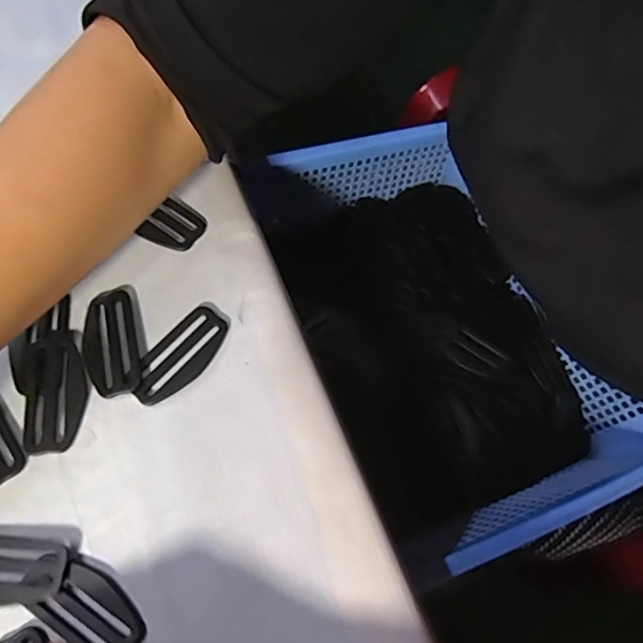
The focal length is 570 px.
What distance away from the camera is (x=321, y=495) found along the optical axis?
0.279m

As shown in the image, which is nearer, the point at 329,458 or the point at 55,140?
the point at 55,140

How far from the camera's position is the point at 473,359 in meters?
0.431

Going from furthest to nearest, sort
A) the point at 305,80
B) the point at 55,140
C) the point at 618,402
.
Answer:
the point at 618,402
the point at 305,80
the point at 55,140

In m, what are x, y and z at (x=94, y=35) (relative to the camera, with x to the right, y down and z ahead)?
(-0.098, -0.123, 0.244)

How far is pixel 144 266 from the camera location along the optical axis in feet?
1.059

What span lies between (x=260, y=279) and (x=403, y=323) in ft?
0.497

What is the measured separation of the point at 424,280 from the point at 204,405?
23.0 cm

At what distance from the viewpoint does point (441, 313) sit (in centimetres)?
43.7

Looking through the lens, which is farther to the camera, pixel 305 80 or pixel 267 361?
pixel 267 361

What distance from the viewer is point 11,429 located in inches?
11.17

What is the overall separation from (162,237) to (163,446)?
11.9 cm

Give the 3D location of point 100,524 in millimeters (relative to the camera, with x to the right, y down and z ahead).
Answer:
(-106, 97, 271)

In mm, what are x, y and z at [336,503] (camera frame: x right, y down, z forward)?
(8, 89, 278)

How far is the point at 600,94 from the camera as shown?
0.203m

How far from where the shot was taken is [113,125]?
0.245 metres

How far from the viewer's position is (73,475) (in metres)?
0.278

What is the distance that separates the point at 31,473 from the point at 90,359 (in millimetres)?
62

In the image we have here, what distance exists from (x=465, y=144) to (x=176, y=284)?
17.0 centimetres

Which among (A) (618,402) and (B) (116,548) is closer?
(B) (116,548)

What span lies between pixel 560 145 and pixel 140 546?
0.254 metres

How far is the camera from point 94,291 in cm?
31.4

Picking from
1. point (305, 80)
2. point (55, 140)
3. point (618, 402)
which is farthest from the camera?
point (618, 402)
